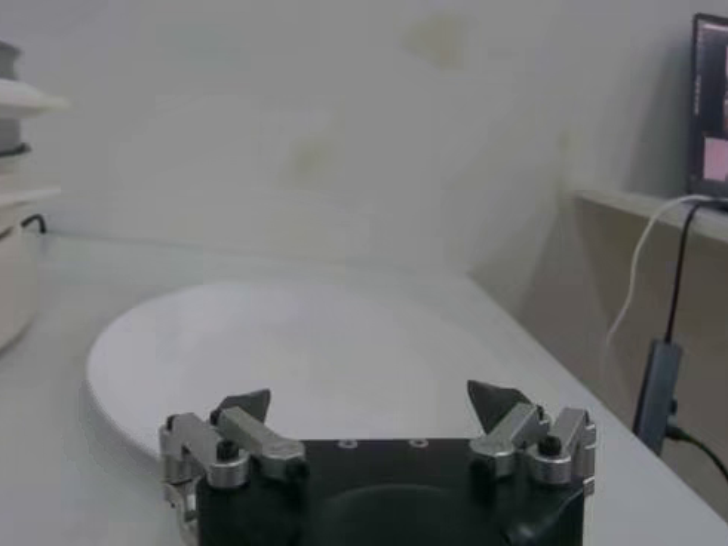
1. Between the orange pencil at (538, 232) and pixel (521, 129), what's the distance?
I don't see any orange pencil in this image.
2. Could you estimate how far pixel (60, 39) is from the camera?
24.3 inches
3. For this image, determine the depth of the bare plate at (301, 349).
17.2 inches
4. Please estimate how far pixel (312, 312) lies from pixel (203, 181).
11.6 inches
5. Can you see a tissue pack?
no
